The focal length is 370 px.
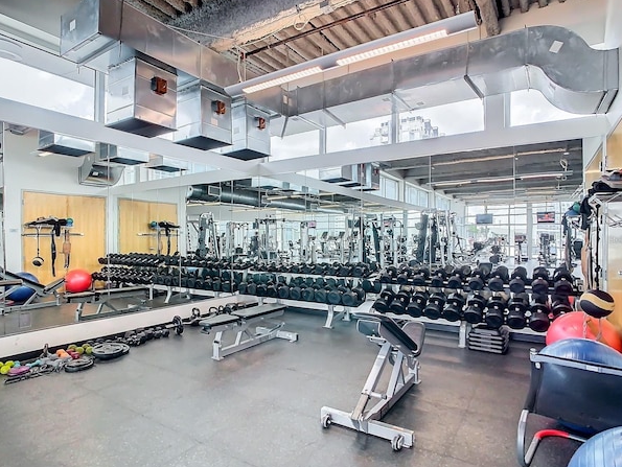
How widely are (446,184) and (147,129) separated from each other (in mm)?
4185

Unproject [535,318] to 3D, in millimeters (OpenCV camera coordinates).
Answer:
(2355, 887, 3846)

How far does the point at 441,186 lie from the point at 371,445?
14.1 ft

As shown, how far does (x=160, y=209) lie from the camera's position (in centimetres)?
668

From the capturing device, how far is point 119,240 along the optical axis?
5920 mm

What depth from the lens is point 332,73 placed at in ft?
19.7

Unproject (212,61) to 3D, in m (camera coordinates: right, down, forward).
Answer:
(-1.12, -1.97, 4.27)

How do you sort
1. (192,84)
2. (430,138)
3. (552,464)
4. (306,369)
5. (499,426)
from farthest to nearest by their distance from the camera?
(430,138) → (192,84) → (306,369) → (499,426) → (552,464)

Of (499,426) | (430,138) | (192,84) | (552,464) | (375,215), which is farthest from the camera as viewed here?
(375,215)

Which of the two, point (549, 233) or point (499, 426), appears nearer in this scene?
point (499, 426)

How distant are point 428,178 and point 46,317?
5756 millimetres

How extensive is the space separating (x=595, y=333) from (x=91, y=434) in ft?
12.9

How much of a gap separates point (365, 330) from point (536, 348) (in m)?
2.92

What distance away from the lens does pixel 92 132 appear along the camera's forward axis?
4689 millimetres

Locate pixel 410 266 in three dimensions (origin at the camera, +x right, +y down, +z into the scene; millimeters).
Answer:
(1498, 505, 5556)

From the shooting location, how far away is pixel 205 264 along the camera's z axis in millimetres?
6600

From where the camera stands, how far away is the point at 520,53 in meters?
3.99

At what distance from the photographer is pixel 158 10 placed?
4.08 m

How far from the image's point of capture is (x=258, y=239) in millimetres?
7167

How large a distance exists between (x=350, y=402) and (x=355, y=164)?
3.99 m

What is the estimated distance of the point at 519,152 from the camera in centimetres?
485

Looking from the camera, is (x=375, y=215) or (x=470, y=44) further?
(x=375, y=215)

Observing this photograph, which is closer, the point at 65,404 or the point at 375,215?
the point at 65,404
